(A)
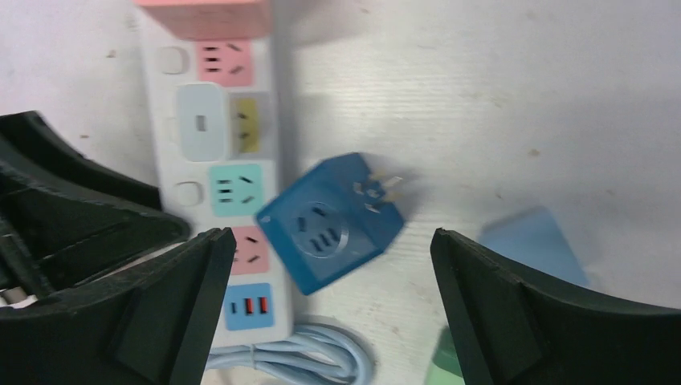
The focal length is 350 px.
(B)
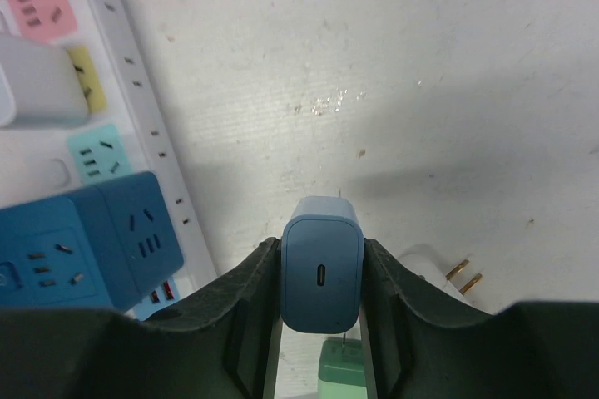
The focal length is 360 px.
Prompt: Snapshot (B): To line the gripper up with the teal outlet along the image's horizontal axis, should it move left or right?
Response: Left.

